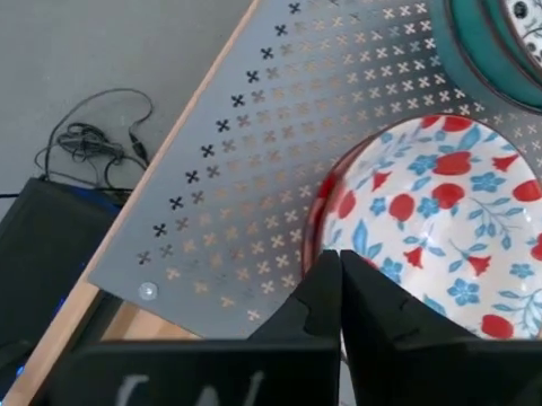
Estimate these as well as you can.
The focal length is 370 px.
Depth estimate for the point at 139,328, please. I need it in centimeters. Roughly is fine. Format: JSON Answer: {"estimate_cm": 34}
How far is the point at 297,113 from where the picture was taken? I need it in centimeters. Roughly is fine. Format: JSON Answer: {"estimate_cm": 20}
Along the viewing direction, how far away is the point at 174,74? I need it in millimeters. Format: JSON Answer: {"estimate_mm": 1171}
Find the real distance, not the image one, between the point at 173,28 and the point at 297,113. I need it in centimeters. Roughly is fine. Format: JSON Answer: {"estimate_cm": 113}
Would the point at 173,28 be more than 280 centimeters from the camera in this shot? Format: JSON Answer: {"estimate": false}
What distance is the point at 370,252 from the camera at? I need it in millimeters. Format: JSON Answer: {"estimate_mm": 185}
